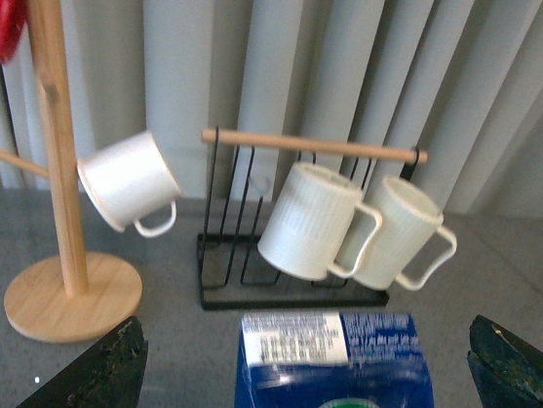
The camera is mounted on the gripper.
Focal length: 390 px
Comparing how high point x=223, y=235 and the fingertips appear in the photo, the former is higher.
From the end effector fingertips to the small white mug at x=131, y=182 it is 26.5 cm.
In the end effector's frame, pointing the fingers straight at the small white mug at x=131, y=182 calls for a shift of 12.1 cm left and 5.1 cm down.
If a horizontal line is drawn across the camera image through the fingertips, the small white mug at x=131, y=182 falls above it.
